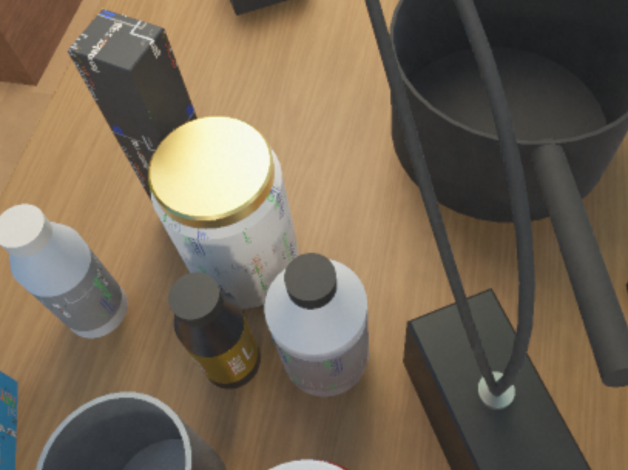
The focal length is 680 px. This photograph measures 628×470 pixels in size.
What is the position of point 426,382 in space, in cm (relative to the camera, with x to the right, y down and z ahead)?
(7.3, 9.5, 44.0)

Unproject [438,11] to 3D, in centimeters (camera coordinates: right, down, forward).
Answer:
(10.9, -19.5, 58.1)

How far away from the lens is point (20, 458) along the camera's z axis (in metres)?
0.499

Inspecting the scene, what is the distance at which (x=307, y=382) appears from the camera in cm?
47.4

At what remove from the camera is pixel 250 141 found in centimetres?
43.7

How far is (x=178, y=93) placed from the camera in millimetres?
453

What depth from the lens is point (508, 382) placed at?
0.363 metres

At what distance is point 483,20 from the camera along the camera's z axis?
23.96 inches

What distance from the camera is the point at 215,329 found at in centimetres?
42.3

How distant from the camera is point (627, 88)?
0.538 metres

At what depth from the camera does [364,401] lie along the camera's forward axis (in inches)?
19.51
